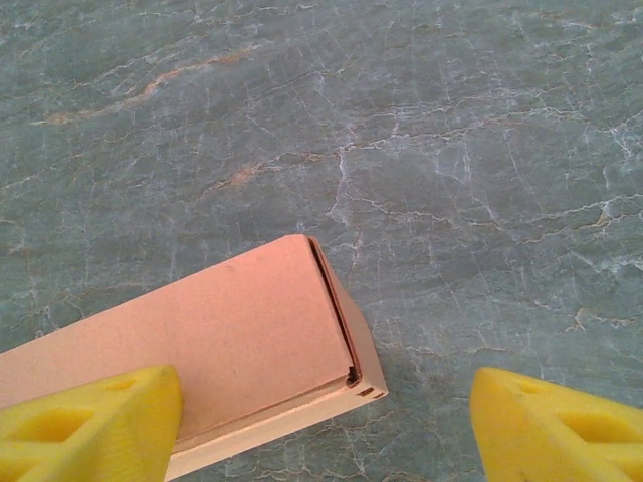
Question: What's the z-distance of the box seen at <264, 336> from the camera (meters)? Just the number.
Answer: 0.097

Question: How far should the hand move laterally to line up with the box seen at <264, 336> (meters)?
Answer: left: 0.015

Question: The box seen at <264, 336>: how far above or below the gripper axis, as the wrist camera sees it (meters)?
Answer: up: 0.008

